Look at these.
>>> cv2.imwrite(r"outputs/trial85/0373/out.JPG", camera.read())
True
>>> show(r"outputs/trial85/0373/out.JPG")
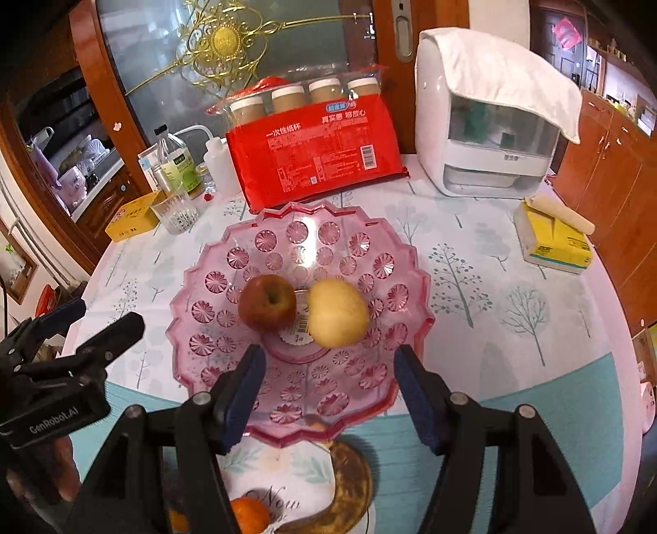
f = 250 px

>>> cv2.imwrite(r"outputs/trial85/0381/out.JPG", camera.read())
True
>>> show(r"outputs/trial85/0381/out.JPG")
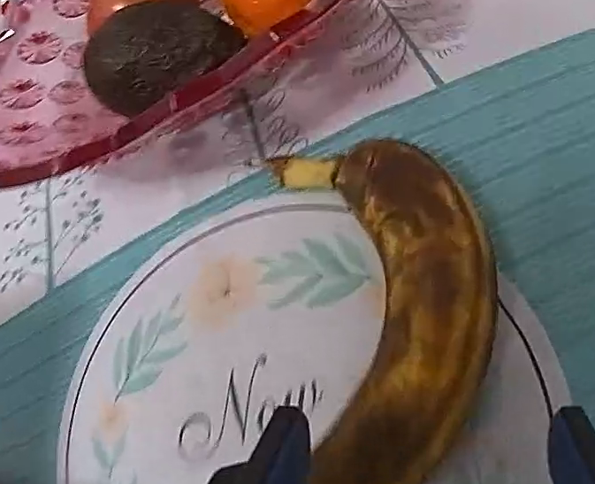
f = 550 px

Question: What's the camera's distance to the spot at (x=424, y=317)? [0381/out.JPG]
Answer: 14.1 centimeters

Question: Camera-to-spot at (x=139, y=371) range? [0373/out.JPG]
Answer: 27.6 centimeters

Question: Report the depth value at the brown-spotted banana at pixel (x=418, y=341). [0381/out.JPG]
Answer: 13.8 centimeters

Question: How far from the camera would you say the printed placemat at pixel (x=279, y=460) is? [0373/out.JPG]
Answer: 20.6 centimeters

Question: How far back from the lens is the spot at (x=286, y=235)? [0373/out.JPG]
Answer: 32.4 centimeters

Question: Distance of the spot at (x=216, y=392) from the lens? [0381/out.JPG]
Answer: 19.1 centimeters

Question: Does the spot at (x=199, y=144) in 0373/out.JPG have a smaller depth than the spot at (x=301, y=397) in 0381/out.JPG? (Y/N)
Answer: N

